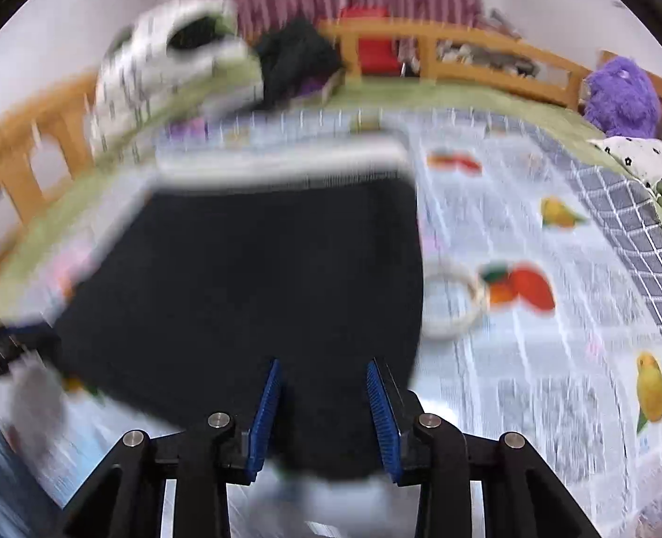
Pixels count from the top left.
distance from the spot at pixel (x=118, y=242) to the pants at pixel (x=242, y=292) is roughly 20.4cm
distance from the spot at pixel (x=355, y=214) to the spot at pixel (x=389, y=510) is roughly 19.9cm
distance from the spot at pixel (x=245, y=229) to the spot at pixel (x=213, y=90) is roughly 57.9cm
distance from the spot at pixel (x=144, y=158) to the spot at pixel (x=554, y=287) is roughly 81.6cm
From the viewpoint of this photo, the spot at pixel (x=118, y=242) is 26.4cm away.
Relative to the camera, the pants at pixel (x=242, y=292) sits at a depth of 18.5cm.
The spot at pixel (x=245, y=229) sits 22.7cm from the camera.
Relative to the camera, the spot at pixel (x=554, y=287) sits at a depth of 19.7cm.
